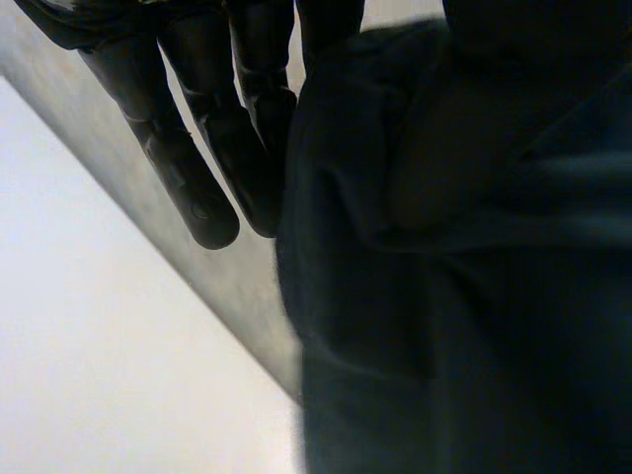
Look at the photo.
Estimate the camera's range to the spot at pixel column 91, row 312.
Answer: About 47.7cm.
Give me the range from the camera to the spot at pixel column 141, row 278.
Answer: About 53.0cm.
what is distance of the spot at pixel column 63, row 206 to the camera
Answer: About 52.3cm.
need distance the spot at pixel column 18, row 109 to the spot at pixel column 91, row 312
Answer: About 32.0cm.
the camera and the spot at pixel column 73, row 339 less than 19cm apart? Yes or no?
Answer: No.
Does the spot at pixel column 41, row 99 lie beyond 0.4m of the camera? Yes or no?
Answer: Yes.
